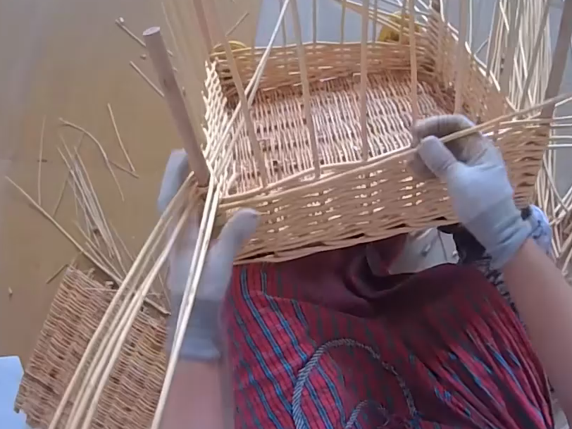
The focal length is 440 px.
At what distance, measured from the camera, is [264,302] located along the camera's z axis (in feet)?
1.63

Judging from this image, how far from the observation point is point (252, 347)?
1.630ft

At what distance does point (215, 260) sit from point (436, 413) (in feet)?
1.24

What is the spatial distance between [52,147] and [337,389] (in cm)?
86.1

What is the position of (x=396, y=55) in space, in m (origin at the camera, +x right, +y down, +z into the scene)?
(0.203, -0.297, 0.752)

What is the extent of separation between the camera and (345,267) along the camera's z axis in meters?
0.84

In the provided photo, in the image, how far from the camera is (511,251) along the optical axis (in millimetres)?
369

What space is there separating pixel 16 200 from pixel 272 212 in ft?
2.62

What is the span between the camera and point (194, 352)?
15.94 inches

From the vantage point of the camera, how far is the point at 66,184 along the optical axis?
93.4cm

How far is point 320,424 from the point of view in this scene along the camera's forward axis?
0.48 m

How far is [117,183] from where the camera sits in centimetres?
93.1

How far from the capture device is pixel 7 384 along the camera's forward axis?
83.0 cm

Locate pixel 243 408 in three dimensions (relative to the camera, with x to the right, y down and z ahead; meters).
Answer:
(-0.054, 0.241, 0.501)

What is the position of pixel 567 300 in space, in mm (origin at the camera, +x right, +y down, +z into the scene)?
(274, 85, 353)
